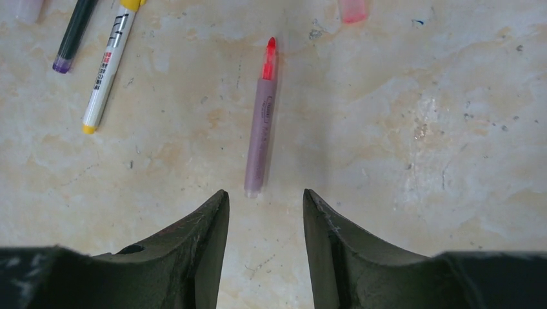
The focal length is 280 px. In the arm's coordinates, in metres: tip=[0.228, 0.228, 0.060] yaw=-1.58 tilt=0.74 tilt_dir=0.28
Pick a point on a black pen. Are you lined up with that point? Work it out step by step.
Black pen: at (75, 30)
Going straight down, the gripper lands at: (284, 174)
Gap right in the image ≈ -0.154 m
Gap up in the image ≈ 0.102 m
Image right, in the arm's axes = (cos(yaw), sin(yaw)) = (cos(-1.58), sin(-1.58)) = (-0.009, -1.000)
Image up, in the arm's axes = (-sin(yaw), cos(yaw)) = (1.000, -0.009)
Move = gap right × image right + gap up × image up = -0.154 × (-0.009, -1.000) + 0.102 × (1.000, -0.009) = (0.103, 0.153) m
Goal = tip + move = (0.228, 0.228) + (0.103, 0.153) = (0.331, 0.381) m
Distance to move = √(0.103² + 0.153²) = 0.184 m
Lined up (within 0.02 m)? 0.184 ≥ 0.02, so no
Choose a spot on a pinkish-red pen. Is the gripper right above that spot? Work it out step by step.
Pinkish-red pen: at (262, 114)
Going straight down, the gripper lands at: (284, 174)
Gap right in the image ≈ -0.012 m
Gap up in the image ≈ 0.042 m
Image right, in the arm's axes = (cos(yaw), sin(yaw)) = (cos(-1.58), sin(-1.58)) = (-0.009, -1.000)
Image up, in the arm's axes = (-sin(yaw), cos(yaw)) = (1.000, -0.009)
Move = gap right × image right + gap up × image up = -0.012 × (-0.009, -1.000) + 0.042 × (1.000, -0.009) = (0.042, 0.012) m
Goal = tip + move = (0.228, 0.228) + (0.042, 0.012) = (0.270, 0.240) m
Distance to move = √(0.042² + 0.012²) = 0.044 m
Lined up (within 0.02 m)? 0.044 ≥ 0.02, so no
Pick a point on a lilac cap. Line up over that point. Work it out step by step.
Lilac cap: at (61, 64)
Going straight down, the gripper lands at: (284, 174)
Gap right in the image ≈ -0.171 m
Gap up in the image ≈ 0.078 m
Image right, in the arm's axes = (cos(yaw), sin(yaw)) = (cos(-1.58), sin(-1.58)) = (-0.009, -1.000)
Image up, in the arm's axes = (-sin(yaw), cos(yaw)) = (1.000, -0.009)
Move = gap right × image right + gap up × image up = -0.171 × (-0.009, -1.000) + 0.078 × (1.000, -0.009) = (0.080, 0.170) m
Goal = tip + move = (0.228, 0.228) + (0.080, 0.170) = (0.308, 0.398) m
Distance to move = √(0.080² + 0.170²) = 0.188 m
Lined up before moving (within 0.02 m)? 0.188 ≥ 0.02, so no
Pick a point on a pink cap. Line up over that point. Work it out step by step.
Pink cap: at (354, 12)
Going straight down, the gripper lands at: (284, 174)
Gap right in the image ≈ 0.042 m
Gap up in the image ≈ 0.101 m
Image right, in the arm's axes = (cos(yaw), sin(yaw)) = (cos(-1.58), sin(-1.58)) = (-0.009, -1.000)
Image up, in the arm's axes = (-sin(yaw), cos(yaw)) = (1.000, -0.009)
Move = gap right × image right + gap up × image up = 0.042 × (-0.009, -1.000) + 0.101 × (1.000, -0.009) = (0.101, -0.043) m
Goal = tip + move = (0.228, 0.228) + (0.101, -0.043) = (0.329, 0.185) m
Distance to move = √(0.101² + (-0.043)²) = 0.110 m
Lined up before moving (within 0.02 m)? 0.110 ≥ 0.02, so no
